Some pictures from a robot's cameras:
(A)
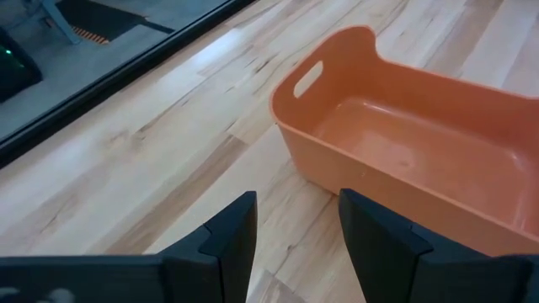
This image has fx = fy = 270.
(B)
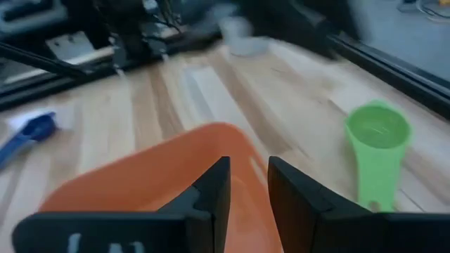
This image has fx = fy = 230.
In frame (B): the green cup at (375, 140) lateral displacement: Right by 0.167m
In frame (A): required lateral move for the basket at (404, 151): Right
